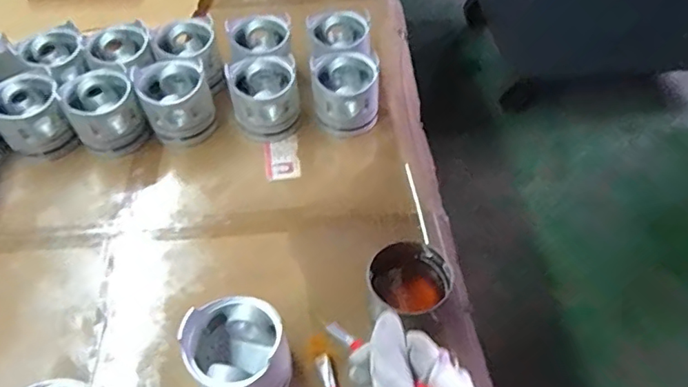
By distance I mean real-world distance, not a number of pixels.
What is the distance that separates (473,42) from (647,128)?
794 millimetres

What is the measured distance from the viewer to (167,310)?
28.00 inches

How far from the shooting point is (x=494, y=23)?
2.266 metres

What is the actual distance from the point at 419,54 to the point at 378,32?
1468mm

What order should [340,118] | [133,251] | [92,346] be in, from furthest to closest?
[340,118]
[133,251]
[92,346]

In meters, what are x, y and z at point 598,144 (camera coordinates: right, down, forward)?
(0.962, -0.185, 1.982)

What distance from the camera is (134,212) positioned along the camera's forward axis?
0.815 metres

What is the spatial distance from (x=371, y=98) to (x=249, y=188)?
0.238 m

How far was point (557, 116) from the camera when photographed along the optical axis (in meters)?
2.051

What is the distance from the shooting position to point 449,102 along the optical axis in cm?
226.9

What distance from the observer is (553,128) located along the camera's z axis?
205.9 centimetres

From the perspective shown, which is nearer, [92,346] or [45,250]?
[92,346]

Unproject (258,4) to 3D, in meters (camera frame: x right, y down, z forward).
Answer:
(-0.176, -0.392, 1.133)

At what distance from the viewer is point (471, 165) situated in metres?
2.091

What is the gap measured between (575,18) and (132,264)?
1835 mm

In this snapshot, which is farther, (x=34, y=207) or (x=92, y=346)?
(x=34, y=207)

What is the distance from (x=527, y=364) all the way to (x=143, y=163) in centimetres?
140.7

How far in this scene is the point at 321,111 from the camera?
866 millimetres

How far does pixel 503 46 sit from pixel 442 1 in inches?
17.94

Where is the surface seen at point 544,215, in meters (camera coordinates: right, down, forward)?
(0.662, 0.073, 1.735)

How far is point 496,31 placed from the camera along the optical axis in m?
2.258

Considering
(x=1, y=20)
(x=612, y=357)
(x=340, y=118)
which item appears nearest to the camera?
(x=340, y=118)

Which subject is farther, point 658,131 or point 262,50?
point 658,131
